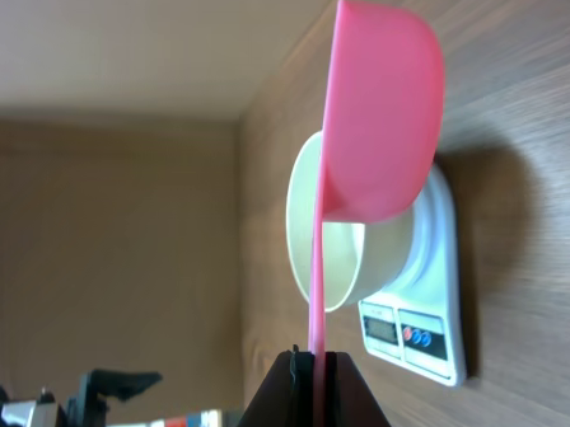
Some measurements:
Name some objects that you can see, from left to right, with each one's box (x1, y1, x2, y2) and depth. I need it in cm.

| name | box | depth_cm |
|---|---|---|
| white bowl | [286, 132, 414, 313] | 46.2 |
| white kitchen scale | [359, 165, 466, 386] | 39.2 |

